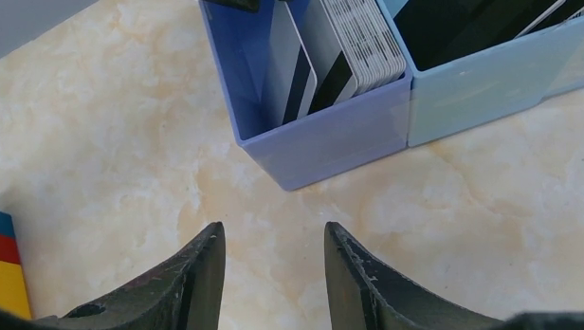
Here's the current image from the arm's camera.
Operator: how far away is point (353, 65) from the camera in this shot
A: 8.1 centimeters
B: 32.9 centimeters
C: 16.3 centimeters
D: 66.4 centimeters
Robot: C
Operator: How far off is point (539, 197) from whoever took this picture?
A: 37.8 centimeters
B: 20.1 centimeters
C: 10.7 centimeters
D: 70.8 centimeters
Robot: B
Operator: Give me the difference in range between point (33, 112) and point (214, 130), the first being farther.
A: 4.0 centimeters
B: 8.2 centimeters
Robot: A
